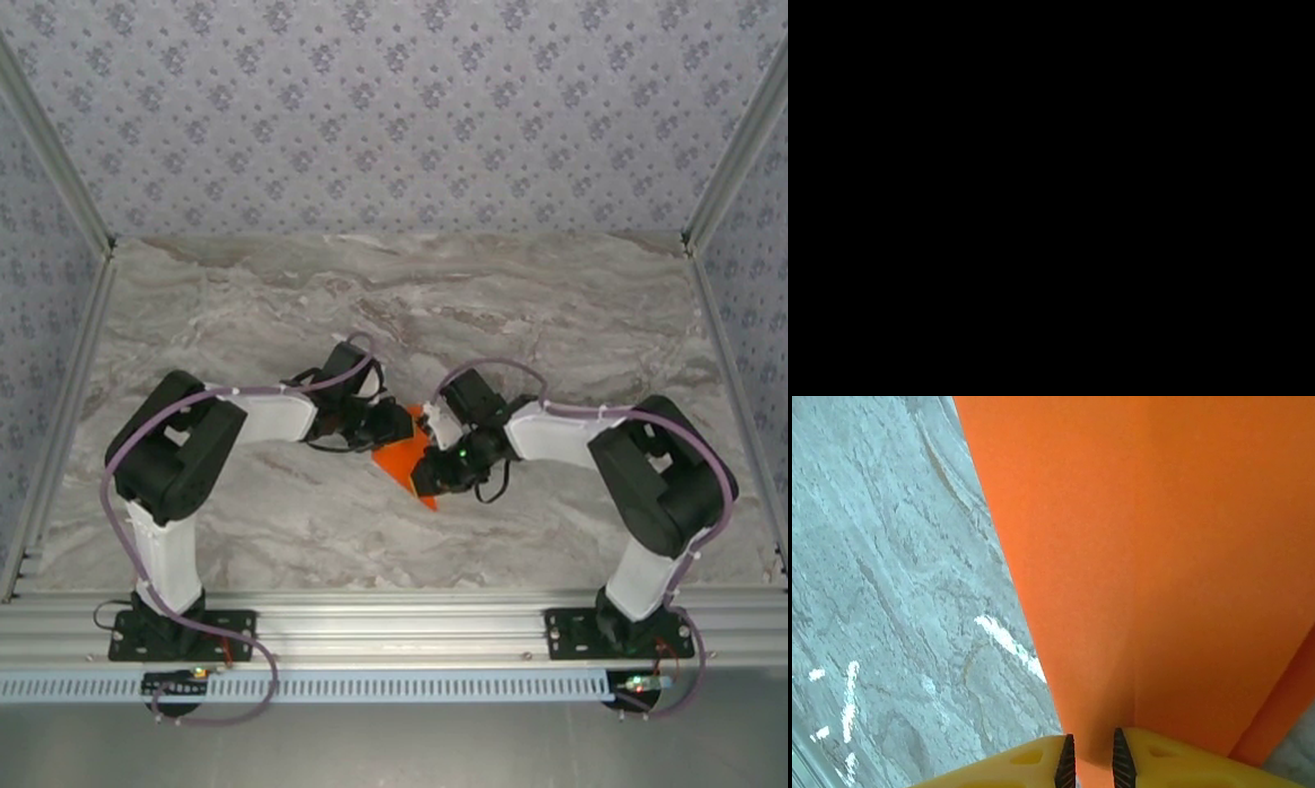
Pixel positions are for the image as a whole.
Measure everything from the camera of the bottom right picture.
Q: What lateral and vertical jog brings the TCP onto the line toward the paper at (1203,518), in cm? No need to be exact.
A: Translate 2 centimetres to the right and 5 centimetres up.
